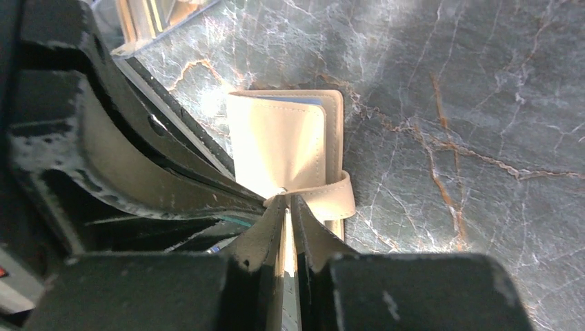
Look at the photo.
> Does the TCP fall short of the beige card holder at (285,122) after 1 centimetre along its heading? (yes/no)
Yes
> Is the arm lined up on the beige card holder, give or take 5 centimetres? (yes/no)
Yes
